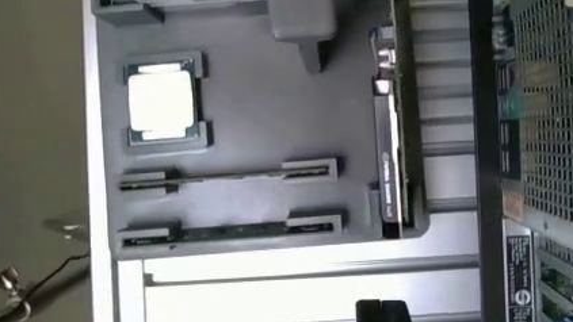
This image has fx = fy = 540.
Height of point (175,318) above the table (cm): 0
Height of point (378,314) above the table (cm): 23
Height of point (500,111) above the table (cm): 2
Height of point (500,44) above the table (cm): 3
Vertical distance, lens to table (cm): 37
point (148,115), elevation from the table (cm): 2
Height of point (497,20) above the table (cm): 3
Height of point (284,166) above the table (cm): 2
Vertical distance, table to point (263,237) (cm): 2
